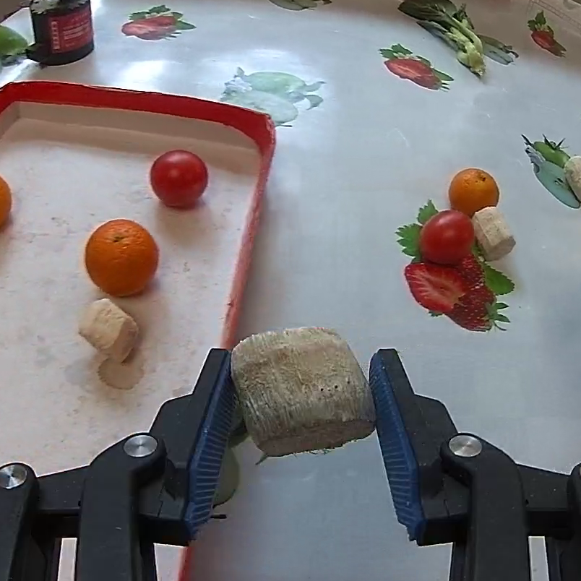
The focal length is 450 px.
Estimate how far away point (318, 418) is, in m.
0.098
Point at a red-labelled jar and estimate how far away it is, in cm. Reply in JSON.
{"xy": [62, 22], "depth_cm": 30.6}
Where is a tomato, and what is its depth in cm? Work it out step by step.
Pixel: (178, 178)
Edge pixels: (178, 149), (178, 209)
Span in the image = 209 - 149 = 60 px
Physical span ~ 3.3 cm
Depth = focal length * physical span / span in the image = 450 * 3.3 / 60 = 24.8 cm
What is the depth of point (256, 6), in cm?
46.1
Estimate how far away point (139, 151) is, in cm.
27.3
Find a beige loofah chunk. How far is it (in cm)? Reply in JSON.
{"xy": [300, 391], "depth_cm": 10.0}
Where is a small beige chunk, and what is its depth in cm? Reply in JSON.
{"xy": [109, 327], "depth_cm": 17.3}
